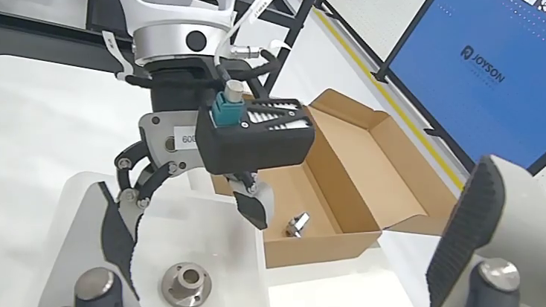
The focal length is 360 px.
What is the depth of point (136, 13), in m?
0.246
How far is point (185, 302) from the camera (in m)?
0.378
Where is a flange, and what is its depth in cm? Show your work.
Location: (185, 285)
Edge pixels: (165, 273), (207, 298)
Span in pixels = sqrt((207 - 165)**2 + (298 - 273)**2) = 49 px
Actual span ~ 5.3 cm
Depth = focal length * actual span / span in pixels = 360 * 5.3 / 49 = 38.9 cm
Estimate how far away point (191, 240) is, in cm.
43.1
